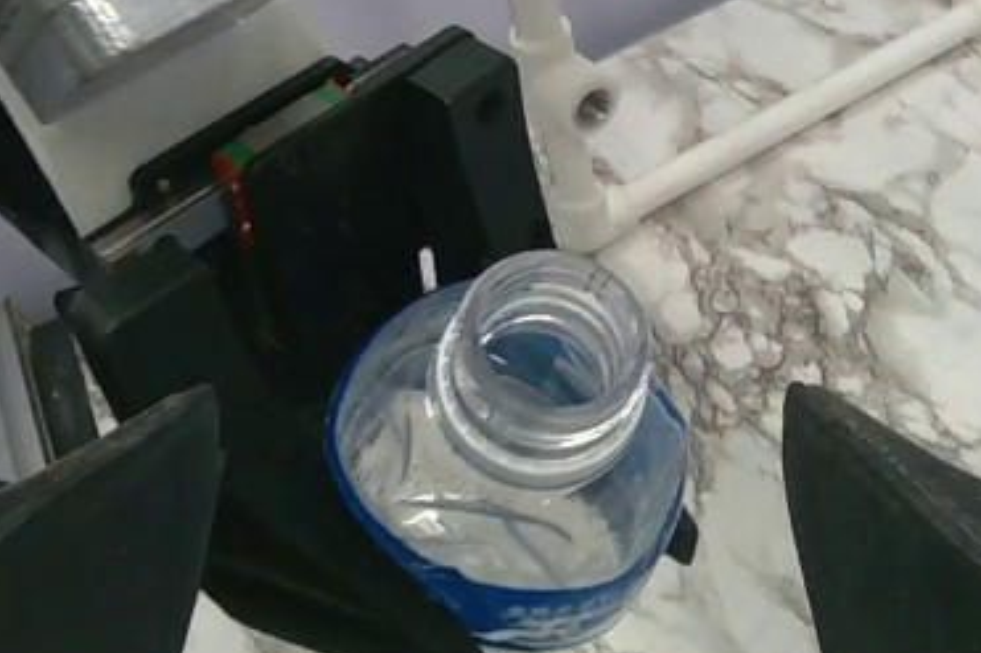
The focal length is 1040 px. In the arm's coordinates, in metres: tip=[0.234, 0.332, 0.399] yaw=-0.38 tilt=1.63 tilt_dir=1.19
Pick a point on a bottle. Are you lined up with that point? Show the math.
Bottle: at (509, 434)
Where the gripper would land if lowered vertically: (496, 412)
Gap right in the image ≈ 0.003 m
Gap up in the image ≈ -0.007 m
Image right, in the arm's axes = (cos(yaw), sin(yaw)) = (cos(-0.38), sin(-0.38)) = (0.929, -0.371)
Image up, in the arm's axes = (-sin(yaw), cos(yaw)) = (0.371, 0.929)
Move = gap right * image right + gap up * image up = 0.003 * (0.929, -0.371) + (-0.007) * (0.371, 0.929) = (0.000, -0.008) m
Goal = tip + move = (0.234, 0.332) + (0.000, -0.008) = (0.234, 0.324) m
Distance to move = sqrt(0.000^2 + (-0.008)^2) = 0.008 m
Lined up (within 0.02 m)? 0.008 < 0.02, so yes
